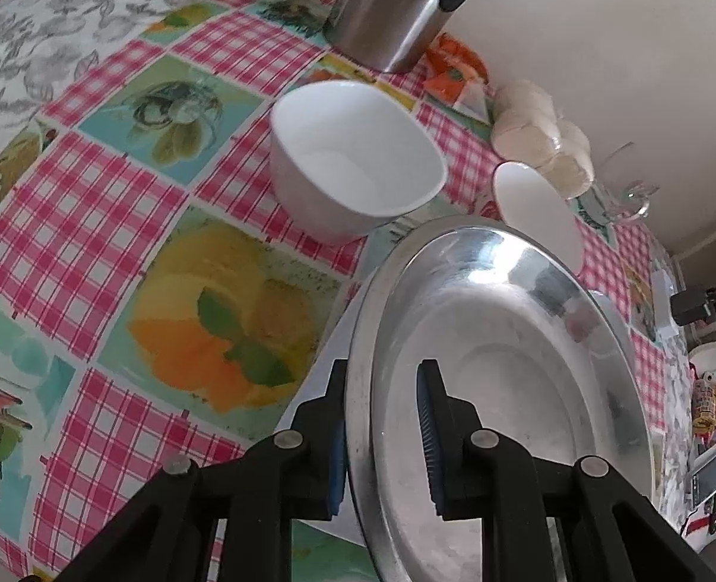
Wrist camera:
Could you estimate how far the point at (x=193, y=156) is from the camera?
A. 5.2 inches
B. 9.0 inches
B.
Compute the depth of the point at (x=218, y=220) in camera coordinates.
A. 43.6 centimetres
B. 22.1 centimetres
B.
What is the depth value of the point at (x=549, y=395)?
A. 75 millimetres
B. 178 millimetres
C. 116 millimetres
B.
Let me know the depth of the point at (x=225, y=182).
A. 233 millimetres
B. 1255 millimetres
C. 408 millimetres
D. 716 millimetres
A.
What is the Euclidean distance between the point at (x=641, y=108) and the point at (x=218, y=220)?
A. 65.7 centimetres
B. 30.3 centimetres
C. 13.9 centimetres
A.
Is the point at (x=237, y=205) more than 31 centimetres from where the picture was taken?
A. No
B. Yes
A.
